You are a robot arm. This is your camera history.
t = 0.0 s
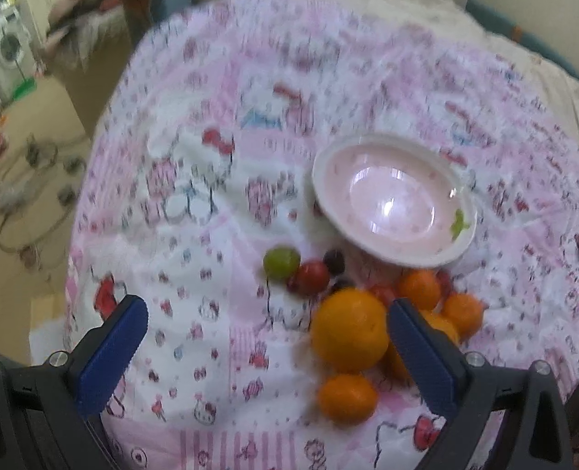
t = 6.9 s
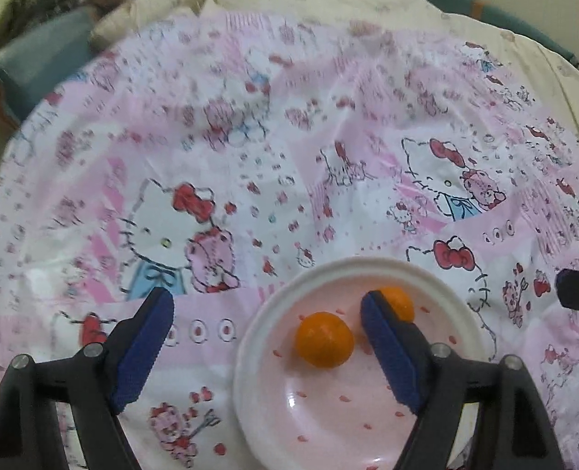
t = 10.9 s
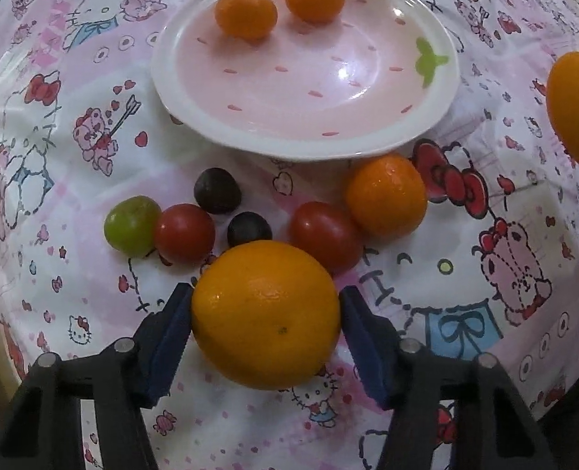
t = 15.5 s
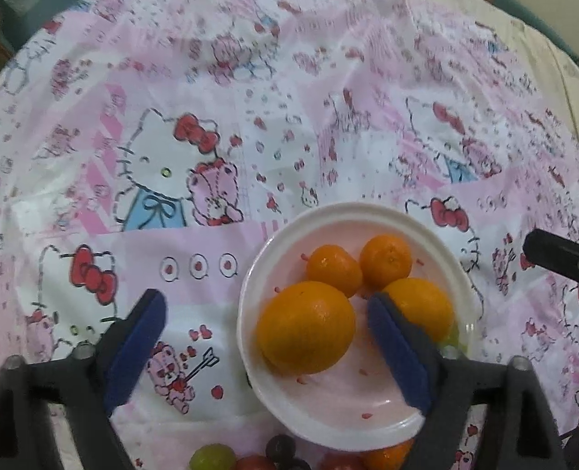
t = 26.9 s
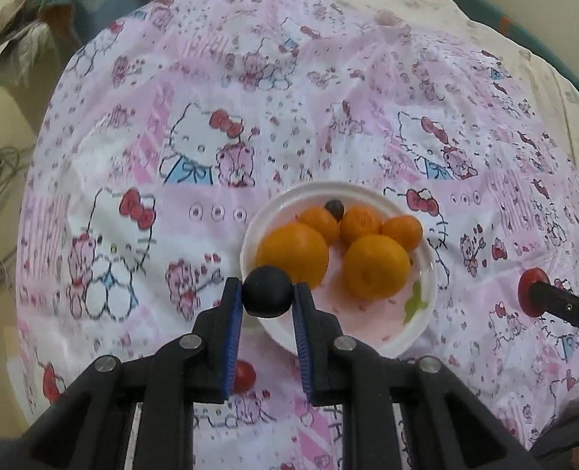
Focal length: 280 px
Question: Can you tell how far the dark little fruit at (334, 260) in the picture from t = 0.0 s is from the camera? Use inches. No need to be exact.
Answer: 9 inches or so.

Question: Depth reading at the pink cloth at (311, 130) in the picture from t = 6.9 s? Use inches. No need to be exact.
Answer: Looks like 13 inches.

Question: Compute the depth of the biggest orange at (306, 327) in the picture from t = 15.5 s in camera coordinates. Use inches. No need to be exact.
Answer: The camera is 6 inches from the biggest orange at (306, 327) in the picture from t = 15.5 s.

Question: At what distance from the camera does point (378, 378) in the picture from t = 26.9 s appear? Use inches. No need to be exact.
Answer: Approximately 3 inches.

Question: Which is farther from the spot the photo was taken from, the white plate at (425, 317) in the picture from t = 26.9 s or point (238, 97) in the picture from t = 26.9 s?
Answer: point (238, 97) in the picture from t = 26.9 s

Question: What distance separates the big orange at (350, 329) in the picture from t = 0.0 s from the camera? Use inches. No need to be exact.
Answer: About 7 inches from the camera.

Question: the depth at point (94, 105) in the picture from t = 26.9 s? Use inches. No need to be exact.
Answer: That's 11 inches.

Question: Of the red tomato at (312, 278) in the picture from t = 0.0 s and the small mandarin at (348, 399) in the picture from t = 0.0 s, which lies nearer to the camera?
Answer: Closer: the small mandarin

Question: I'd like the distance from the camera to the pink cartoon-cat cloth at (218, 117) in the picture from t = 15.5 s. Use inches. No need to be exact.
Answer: The depth is 10 inches.

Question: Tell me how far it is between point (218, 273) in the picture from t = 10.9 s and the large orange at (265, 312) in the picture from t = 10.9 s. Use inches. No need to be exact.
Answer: ~1 inch

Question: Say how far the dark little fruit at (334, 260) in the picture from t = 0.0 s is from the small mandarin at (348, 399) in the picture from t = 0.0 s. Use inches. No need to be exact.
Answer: 5 inches or so.

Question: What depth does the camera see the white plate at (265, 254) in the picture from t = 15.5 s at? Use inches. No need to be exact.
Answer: It's 8 inches away.

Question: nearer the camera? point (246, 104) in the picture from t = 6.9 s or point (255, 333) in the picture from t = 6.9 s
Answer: The closer one is point (255, 333) in the picture from t = 6.9 s.

